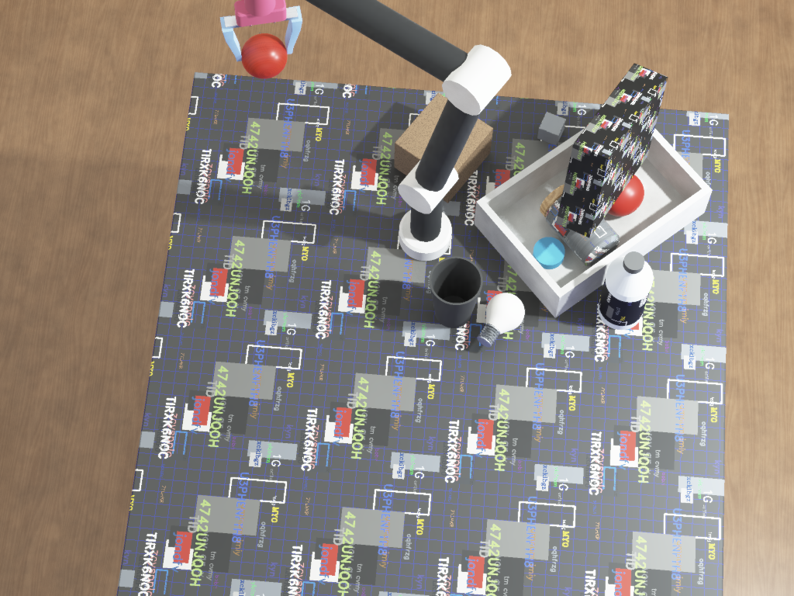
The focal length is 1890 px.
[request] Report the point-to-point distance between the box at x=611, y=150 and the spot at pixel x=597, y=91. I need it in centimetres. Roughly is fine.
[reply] 134cm
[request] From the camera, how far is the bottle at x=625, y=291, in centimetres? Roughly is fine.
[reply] 276cm
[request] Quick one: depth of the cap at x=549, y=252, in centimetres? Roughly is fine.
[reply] 290cm
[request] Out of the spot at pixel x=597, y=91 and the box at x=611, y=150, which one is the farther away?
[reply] the spot at pixel x=597, y=91
